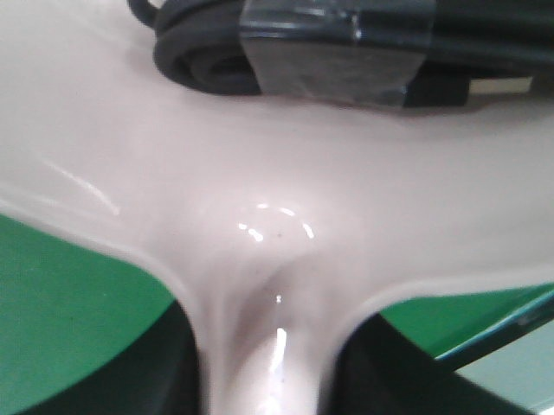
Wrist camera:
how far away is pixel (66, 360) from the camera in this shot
Its depth is about 29.2 centimetres.
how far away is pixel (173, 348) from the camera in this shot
Its depth is about 7.6 centimetres.
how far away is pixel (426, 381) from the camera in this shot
Its depth is about 6.5 centimetres.
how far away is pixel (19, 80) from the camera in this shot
Its depth is about 12.1 centimetres.
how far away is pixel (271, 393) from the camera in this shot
Its depth is about 8.3 centimetres.
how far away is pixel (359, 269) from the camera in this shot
Its depth is about 11.7 centimetres.
